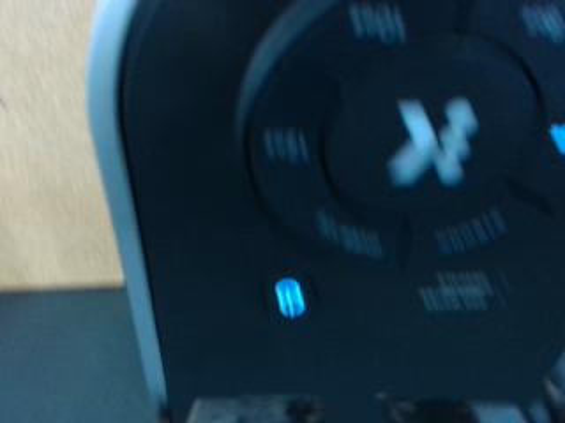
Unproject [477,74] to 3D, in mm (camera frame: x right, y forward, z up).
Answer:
(32, 93, 23)

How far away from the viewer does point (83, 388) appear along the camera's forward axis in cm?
43.0

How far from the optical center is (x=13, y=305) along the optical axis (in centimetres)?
50.4

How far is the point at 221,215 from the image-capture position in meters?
0.111

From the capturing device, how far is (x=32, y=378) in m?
0.436

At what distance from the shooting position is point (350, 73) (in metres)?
0.092

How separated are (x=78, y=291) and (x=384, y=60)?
0.490 metres

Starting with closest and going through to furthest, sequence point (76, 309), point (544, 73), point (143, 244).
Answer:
point (544, 73), point (143, 244), point (76, 309)

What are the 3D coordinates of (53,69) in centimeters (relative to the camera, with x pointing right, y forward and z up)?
(-17.2, 39.3, 10.2)

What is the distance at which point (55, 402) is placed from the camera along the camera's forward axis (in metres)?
0.418

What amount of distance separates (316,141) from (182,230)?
0.035m

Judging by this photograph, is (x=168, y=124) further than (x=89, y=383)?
No

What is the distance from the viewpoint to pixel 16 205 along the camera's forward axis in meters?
0.462

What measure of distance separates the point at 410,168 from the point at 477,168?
0.013 m

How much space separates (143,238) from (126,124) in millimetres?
27

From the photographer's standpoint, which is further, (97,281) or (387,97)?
(97,281)

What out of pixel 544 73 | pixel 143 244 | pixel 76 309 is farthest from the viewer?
pixel 76 309

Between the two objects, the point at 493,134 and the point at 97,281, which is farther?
the point at 97,281

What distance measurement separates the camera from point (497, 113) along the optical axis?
0.098 m

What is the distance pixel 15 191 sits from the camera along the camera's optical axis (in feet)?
1.487

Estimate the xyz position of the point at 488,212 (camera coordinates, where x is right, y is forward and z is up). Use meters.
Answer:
(0.041, 0.114, 0.000)

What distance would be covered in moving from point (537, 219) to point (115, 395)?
39.2 cm
